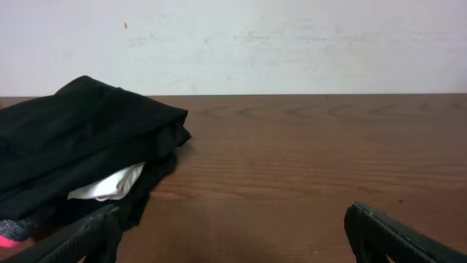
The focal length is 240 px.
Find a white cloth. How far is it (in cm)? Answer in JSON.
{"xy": [111, 188], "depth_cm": 24.2}
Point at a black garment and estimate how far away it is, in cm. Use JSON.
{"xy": [91, 130], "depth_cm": 27.9}
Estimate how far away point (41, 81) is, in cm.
59.8
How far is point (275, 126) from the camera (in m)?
0.48
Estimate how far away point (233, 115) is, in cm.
52.1
